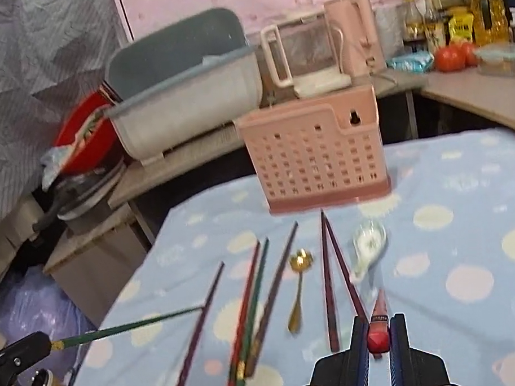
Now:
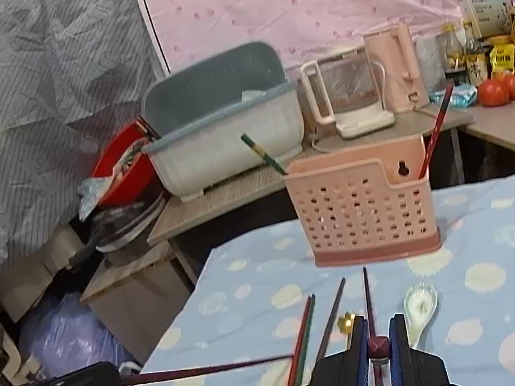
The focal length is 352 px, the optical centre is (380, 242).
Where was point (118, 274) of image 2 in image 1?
[80, 241]
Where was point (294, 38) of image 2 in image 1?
[256, 6]
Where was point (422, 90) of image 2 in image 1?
[380, 55]
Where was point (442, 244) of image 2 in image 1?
[392, 190]
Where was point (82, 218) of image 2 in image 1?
[45, 188]
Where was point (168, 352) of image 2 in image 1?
[128, 304]
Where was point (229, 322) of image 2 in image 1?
[186, 270]
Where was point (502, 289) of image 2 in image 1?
[450, 227]
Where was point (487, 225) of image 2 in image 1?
[437, 173]
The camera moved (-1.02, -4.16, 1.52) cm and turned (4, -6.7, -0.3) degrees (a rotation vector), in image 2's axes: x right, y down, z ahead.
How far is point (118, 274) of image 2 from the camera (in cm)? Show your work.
Match in image 1: (80, 241)
Lens distortion: too large to triangulate
Depth by eye ≈ 75.4 cm
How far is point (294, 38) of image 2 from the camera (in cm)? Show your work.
Match in image 1: (256, 6)
Lens distortion: too large to triangulate
Depth by eye ≈ 89.4 cm
